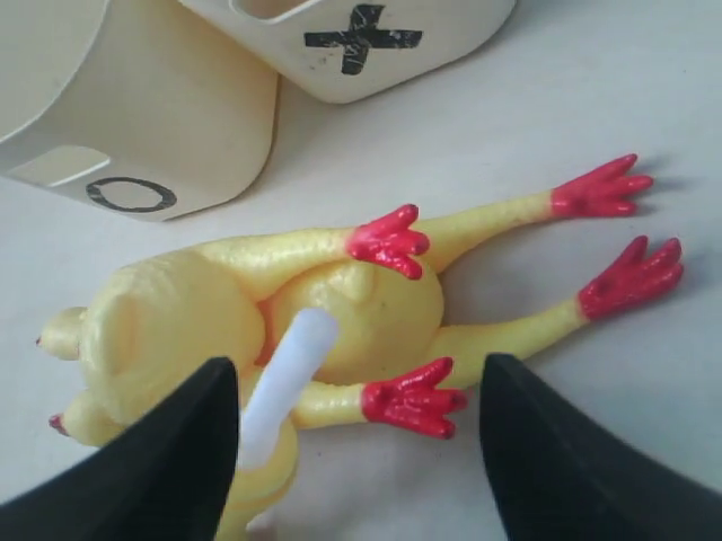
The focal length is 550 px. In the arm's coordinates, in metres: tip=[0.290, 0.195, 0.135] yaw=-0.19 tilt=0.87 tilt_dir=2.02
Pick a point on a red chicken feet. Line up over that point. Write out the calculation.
Red chicken feet: at (407, 402)
Where the gripper would land: (469, 405)
Gap right in the image ~ -0.025 m
Gap up in the image ~ 0.001 m
Image right, in the arm's axes = (cos(yaw), sin(yaw)) = (cos(-0.19), sin(-0.19)) = (0.982, -0.189)
Image up, in the arm's axes = (-sin(yaw), cos(yaw)) = (0.189, 0.982)
Move = gap right * image right + gap up * image up = -0.025 * (0.982, -0.189) + 0.001 * (0.189, 0.982) = (-0.024, 0.006) m
Goal = tip + move = (0.290, 0.195) + (-0.024, 0.006) = (0.266, 0.201) m
Length of the move = sqrt((-0.024)**2 + 0.006**2) = 0.025 m
Lined up before the move (within 0.02 m)? 0.025 >= 0.02, so no
